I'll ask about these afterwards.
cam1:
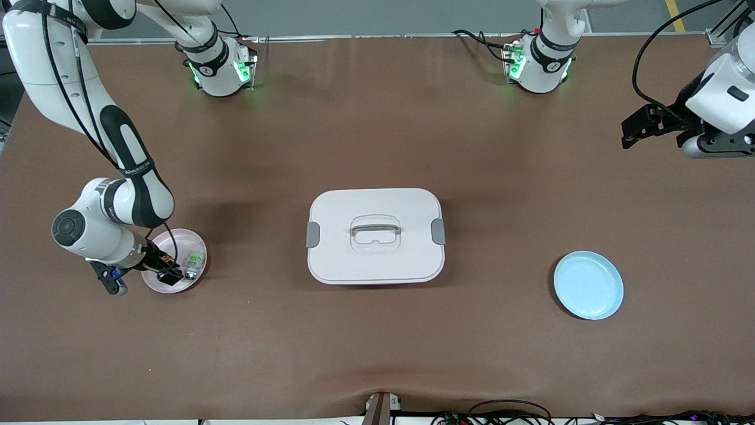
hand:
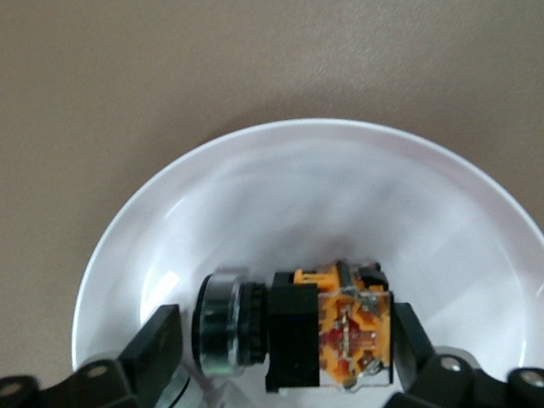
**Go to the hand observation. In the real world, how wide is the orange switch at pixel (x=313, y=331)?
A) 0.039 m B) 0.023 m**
A

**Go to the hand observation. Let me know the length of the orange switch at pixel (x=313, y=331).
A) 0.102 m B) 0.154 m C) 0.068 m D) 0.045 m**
C

